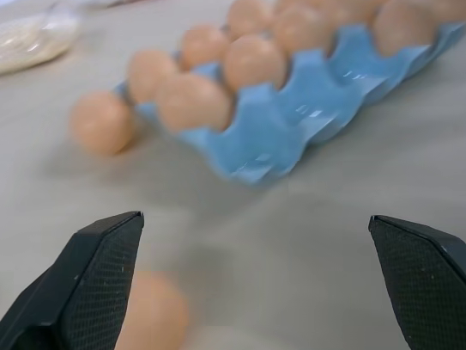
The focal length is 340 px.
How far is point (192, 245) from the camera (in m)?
0.16
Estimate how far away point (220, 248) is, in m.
0.16
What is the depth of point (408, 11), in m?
0.20
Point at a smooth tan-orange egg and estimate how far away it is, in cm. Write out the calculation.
Location: (150, 66)
Opposite edges: (128, 93), (165, 52)
Apparent size = √((165 − 128)² + (93 − 52)²) = 55 px
Physical size ≈ 3.3 cm
Depth = focal length × physical size ÷ apparent size = 340 × 3.3 ÷ 55 = 20.4 cm
